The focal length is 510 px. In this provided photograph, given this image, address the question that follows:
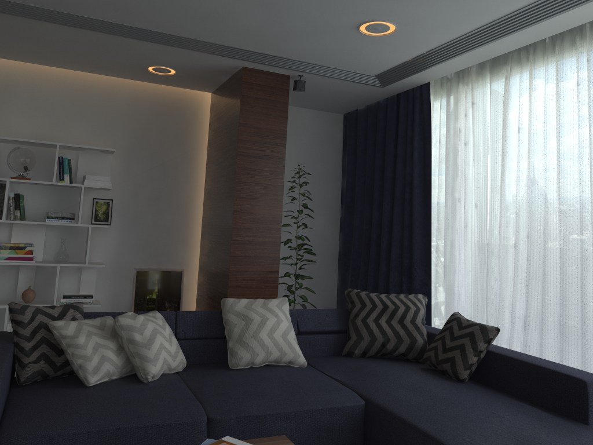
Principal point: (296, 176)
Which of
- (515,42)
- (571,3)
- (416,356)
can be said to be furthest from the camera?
(515,42)

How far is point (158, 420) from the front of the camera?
220cm

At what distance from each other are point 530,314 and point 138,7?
338 cm

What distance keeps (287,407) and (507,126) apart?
2.60 metres

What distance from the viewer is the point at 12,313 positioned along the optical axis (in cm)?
262

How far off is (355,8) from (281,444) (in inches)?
97.5

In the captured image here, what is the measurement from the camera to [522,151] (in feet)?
12.3

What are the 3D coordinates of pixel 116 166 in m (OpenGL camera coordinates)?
(-1.79, 0.11, -5.09)

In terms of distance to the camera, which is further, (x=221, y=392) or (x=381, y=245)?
(x=381, y=245)

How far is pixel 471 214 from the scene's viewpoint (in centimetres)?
415

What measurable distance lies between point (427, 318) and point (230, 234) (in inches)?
73.4

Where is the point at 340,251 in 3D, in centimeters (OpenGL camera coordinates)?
(50, -85, -586)

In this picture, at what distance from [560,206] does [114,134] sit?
3999mm

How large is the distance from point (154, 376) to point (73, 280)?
2581 mm

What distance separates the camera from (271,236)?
4.47 metres

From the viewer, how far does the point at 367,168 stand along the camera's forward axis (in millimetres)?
5463

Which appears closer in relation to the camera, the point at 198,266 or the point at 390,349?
the point at 390,349

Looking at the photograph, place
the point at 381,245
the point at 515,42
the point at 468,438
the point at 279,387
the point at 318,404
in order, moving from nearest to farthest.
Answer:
1. the point at 468,438
2. the point at 318,404
3. the point at 279,387
4. the point at 515,42
5. the point at 381,245

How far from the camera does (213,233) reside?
4842mm

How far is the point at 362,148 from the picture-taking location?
5.64 m

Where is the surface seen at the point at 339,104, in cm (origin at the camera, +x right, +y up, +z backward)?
(47, 80, -560)

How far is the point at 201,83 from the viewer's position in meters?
5.07

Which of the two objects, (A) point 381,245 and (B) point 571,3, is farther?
(A) point 381,245
